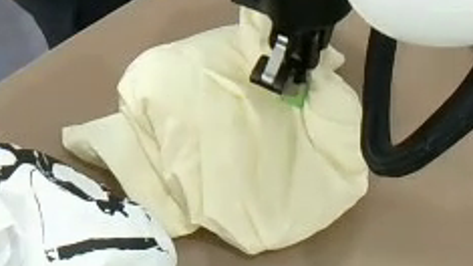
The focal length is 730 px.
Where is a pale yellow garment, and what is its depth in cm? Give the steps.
Location: (208, 150)
Edge pixels: (151, 49), (326, 224)
Span in the image = √((326 − 151)² + (224 − 49)²) = 247 px
Physical span ≈ 21.3 cm
Depth = focal length × physical span / span in the image = 730 × 21.3 / 247 = 63.0 cm
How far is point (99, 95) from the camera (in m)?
0.688
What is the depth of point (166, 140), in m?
0.608
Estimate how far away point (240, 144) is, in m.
0.599
